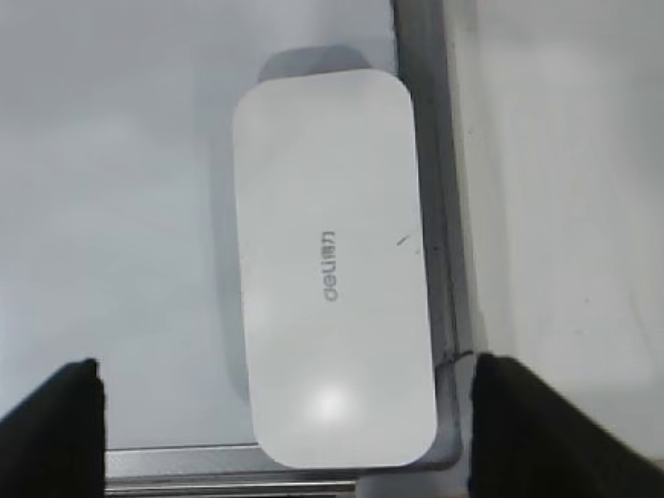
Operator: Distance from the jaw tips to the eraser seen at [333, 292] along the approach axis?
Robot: 0.119 meters
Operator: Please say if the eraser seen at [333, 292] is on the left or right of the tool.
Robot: right
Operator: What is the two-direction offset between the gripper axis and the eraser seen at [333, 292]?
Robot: 0.019 meters to the right / 0.042 meters down
